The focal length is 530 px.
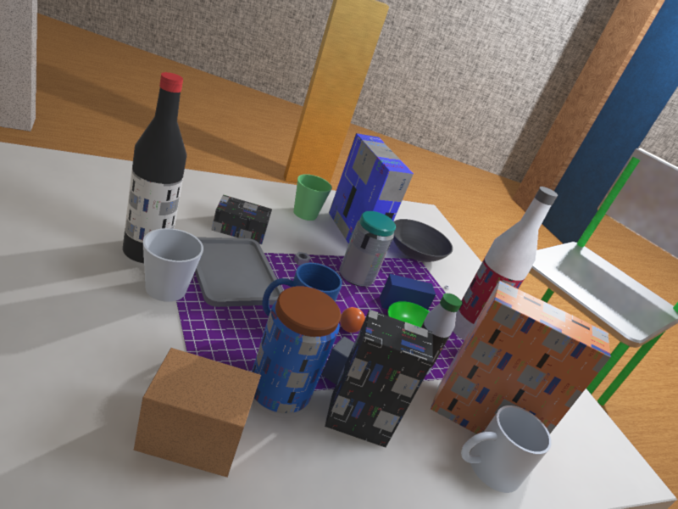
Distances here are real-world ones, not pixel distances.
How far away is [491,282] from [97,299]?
2.050ft

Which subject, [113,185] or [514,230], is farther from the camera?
[113,185]

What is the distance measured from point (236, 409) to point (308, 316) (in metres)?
0.14

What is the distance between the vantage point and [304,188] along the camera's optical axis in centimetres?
112.0

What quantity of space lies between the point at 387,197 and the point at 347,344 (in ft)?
1.22

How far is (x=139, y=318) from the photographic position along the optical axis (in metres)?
0.77

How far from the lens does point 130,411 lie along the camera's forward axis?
64.1 centimetres

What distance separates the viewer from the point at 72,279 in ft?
2.60

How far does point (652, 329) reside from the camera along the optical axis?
5.250ft

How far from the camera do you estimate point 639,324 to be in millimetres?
1602

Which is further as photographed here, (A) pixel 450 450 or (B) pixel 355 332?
(B) pixel 355 332

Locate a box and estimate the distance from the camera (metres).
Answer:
(520, 362), 0.714 metres

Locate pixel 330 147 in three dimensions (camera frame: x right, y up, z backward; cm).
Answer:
(-4.1, 54.1, -269.7)

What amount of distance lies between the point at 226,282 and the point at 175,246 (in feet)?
0.35

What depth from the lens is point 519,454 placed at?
26.61 inches

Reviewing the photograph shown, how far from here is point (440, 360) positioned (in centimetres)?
90.2

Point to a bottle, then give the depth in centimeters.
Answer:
[504, 261], 88.7 centimeters

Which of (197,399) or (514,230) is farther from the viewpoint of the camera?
(514,230)

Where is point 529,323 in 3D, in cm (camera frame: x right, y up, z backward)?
(24.5, -8.9, -68.7)
